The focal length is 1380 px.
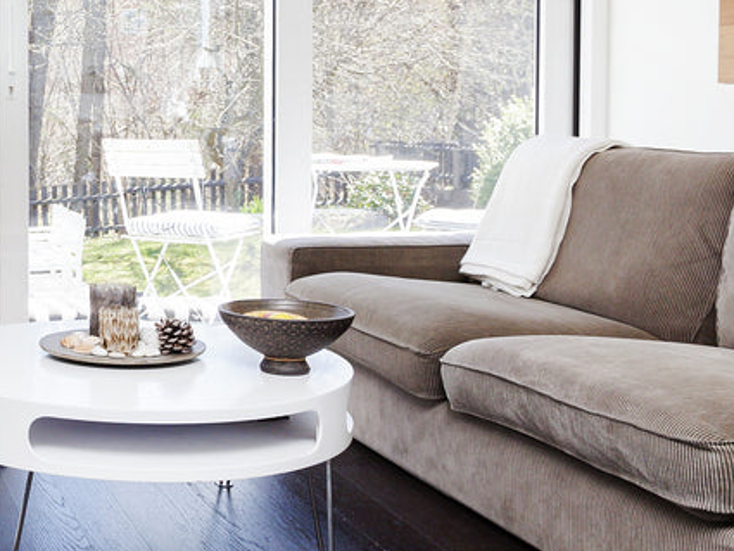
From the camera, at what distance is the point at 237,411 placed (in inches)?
103

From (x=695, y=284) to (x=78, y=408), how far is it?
177cm

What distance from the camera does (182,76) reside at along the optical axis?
5261 millimetres

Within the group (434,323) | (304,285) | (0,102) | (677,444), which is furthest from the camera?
(0,102)

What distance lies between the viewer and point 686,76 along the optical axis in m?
4.95

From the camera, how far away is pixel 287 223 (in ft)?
17.5

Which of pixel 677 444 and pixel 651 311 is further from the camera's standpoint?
pixel 651 311

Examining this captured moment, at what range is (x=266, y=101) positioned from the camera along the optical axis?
530 centimetres

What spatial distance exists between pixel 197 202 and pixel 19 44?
912mm

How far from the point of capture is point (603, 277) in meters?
3.88

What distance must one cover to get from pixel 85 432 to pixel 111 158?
253cm

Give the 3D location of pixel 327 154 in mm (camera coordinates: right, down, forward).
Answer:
(-157, -472, 5375)

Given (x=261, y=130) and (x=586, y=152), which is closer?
(x=586, y=152)

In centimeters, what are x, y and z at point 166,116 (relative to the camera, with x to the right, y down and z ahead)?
(-77, -61, 526)

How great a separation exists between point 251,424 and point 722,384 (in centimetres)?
96

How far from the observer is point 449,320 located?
3555 millimetres

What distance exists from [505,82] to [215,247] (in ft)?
4.31

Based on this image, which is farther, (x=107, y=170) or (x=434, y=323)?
(x=107, y=170)

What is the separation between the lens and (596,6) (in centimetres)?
543

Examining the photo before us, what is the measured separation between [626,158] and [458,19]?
1.50m

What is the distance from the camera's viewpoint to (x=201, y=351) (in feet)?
10.1

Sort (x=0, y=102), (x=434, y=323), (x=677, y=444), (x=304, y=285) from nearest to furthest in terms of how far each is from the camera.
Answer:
1. (x=677, y=444)
2. (x=434, y=323)
3. (x=304, y=285)
4. (x=0, y=102)

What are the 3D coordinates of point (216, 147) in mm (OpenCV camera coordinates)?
(-582, -496, 5298)
